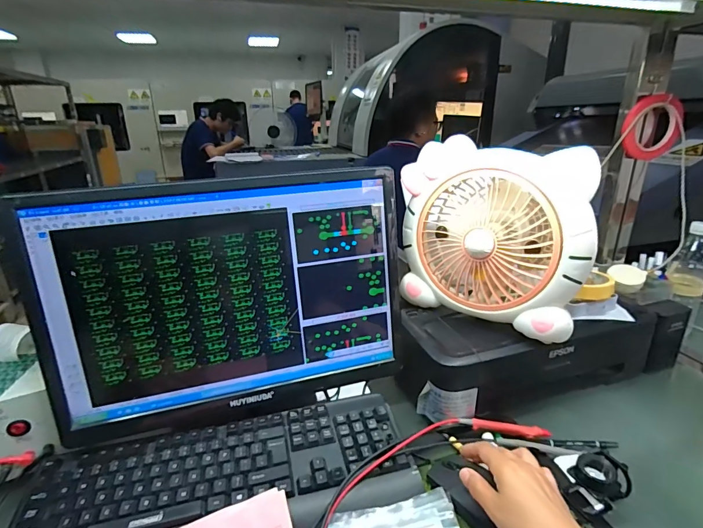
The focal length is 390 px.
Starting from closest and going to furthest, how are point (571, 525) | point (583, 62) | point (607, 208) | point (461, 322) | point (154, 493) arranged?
1. point (571, 525)
2. point (154, 493)
3. point (461, 322)
4. point (607, 208)
5. point (583, 62)

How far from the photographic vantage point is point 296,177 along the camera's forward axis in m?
0.493

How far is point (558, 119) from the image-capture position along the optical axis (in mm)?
2134

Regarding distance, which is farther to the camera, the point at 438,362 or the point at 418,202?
the point at 418,202

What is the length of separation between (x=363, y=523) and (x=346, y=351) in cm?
20.2

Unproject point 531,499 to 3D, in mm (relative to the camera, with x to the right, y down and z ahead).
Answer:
(166, 217, 360)

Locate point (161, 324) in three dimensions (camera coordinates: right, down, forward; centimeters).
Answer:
(-22.8, 7.3, 46.9)

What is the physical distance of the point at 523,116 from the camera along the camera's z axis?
242.1 centimetres

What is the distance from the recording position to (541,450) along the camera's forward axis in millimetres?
510

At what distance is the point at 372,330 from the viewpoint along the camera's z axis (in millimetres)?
551

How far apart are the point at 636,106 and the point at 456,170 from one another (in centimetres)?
42.8

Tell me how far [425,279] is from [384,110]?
1.928 meters

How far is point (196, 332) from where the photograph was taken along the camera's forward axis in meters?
0.482

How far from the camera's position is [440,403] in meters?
0.533

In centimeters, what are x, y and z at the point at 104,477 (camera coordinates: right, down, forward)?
(-27.9, 24.0, 44.0)

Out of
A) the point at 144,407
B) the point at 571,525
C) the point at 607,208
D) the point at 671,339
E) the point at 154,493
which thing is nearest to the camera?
the point at 571,525

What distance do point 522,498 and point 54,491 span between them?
487mm

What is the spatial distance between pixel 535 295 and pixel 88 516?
1.852 feet

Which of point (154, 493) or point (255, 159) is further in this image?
point (255, 159)

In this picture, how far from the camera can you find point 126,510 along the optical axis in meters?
0.411

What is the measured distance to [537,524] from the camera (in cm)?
34.7

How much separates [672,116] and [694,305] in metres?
0.363

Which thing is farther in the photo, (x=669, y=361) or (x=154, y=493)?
(x=669, y=361)
